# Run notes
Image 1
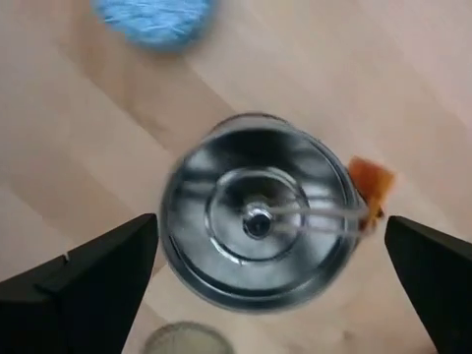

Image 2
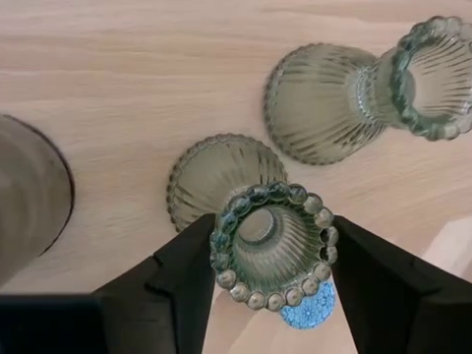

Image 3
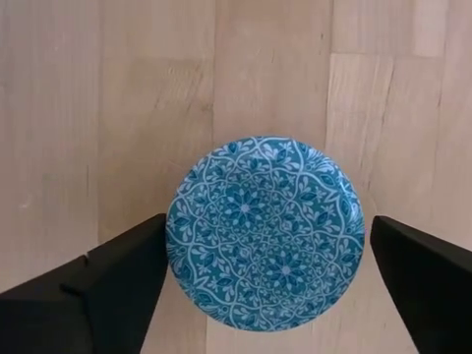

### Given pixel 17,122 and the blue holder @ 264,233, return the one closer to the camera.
the blue holder @ 264,233

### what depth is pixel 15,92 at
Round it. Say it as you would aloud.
thirteen centimetres

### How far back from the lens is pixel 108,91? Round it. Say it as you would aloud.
thirteen centimetres

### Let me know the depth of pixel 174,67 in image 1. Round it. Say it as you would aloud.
nineteen centimetres

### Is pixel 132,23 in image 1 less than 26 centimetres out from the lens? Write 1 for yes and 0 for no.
1

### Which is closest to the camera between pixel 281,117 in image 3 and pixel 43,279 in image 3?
pixel 43,279 in image 3

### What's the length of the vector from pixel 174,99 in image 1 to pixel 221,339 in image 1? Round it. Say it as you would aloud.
seventeen centimetres

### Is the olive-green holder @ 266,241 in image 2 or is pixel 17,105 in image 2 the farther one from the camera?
pixel 17,105 in image 2

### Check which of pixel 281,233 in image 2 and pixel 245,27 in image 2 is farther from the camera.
pixel 245,27 in image 2

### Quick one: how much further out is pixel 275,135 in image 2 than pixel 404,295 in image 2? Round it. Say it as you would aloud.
twelve centimetres

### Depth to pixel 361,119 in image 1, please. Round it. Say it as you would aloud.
twenty centimetres

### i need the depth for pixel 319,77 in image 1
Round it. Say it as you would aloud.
nineteen centimetres

